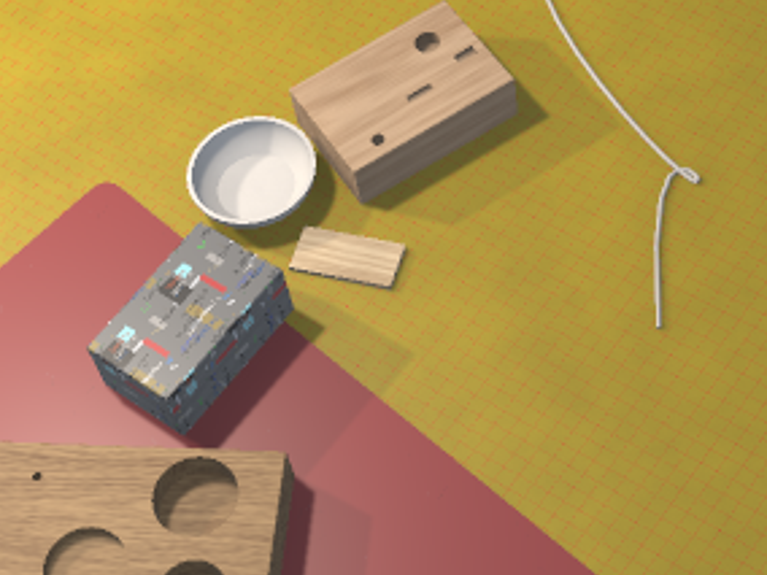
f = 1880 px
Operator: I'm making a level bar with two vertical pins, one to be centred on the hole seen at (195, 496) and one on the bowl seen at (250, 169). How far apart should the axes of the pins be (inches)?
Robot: 9.8
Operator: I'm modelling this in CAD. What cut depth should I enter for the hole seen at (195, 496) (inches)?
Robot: 0.8
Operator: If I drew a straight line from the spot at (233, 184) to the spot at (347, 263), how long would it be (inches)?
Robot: 4.2
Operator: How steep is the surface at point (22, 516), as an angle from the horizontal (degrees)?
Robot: 0
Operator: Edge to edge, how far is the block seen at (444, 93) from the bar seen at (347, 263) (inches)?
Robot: 1.1
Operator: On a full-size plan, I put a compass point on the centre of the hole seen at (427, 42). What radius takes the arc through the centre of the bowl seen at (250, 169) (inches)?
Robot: 5.7
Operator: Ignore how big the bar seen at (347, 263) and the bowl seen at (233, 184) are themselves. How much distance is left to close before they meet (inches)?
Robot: 0.5
